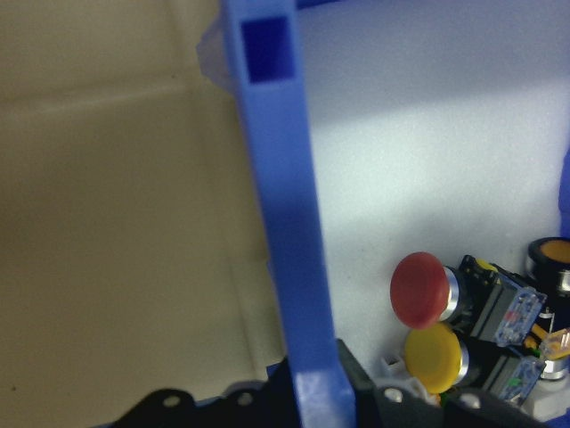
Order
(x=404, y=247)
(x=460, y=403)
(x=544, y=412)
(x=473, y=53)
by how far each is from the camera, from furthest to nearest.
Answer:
(x=544, y=412), (x=404, y=247), (x=473, y=53), (x=460, y=403)

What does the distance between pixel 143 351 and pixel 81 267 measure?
7.8cm

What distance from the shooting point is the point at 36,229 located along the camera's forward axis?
0.266m

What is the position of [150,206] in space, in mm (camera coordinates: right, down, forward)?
(-91, -5, 272)

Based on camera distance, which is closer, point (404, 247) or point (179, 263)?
point (404, 247)

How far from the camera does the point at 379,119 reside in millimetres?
201

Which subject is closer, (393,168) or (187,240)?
(393,168)

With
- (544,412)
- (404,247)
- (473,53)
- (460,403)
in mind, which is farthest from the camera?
(544,412)

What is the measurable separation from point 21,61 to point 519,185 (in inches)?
11.43

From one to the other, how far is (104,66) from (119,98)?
19 millimetres

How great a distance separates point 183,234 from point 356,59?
16.2cm

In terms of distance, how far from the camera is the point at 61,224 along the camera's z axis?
0.879 feet

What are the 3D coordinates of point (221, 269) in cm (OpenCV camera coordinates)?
(-4.8, 4.0, 29.4)

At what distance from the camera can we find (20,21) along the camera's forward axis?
0.753ft

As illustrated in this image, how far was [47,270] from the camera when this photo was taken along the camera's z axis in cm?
27.7

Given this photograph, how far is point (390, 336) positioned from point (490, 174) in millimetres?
107

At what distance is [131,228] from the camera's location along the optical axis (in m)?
0.276

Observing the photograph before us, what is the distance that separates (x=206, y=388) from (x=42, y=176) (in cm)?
19.6

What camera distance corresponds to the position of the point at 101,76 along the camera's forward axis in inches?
9.55

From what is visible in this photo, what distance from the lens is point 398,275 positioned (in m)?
0.224

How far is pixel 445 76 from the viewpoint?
0.201 m

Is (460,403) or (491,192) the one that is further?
(491,192)

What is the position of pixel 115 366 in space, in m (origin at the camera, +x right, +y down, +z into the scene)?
(-0.129, 0.114, 0.307)
